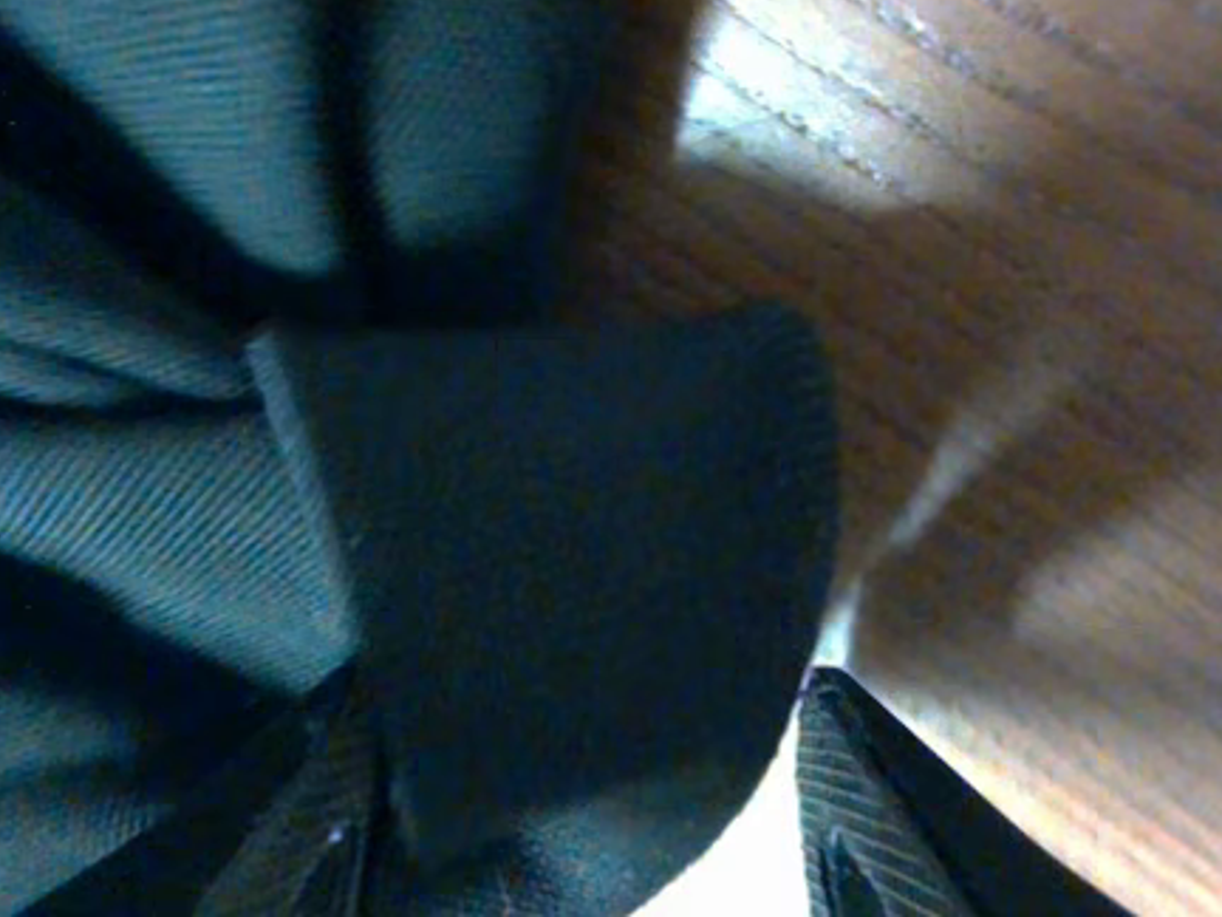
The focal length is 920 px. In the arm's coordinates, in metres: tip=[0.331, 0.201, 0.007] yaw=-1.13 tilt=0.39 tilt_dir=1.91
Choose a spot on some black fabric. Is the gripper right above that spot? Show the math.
Black fabric: at (106, 134)
Spot straight below the gripper: (589, 740)
Error right in the picture ≈ -0.055 m
Error up in the picture ≈ 0.058 m
Picture right, in the arm's axes = (cos(yaw), sin(yaw)) = (cos(-1.13), sin(-1.13)) = (0.427, -0.904)
Picture up, in the arm's axes = (-sin(yaw), cos(yaw)) = (0.904, 0.427)
Move = error right · picture right + error up · picture up = -0.055 · (0.427, -0.904) + 0.058 · (0.904, 0.427) = (0.029, 0.074) m
Goal = tip + move = (0.331, 0.201) + (0.029, 0.074) = (0.360, 0.275) m
Length of the move = √(0.029² + 0.074²) = 0.079 m
Lined up (within 0.02 m)? 0.079 ≥ 0.02, so no
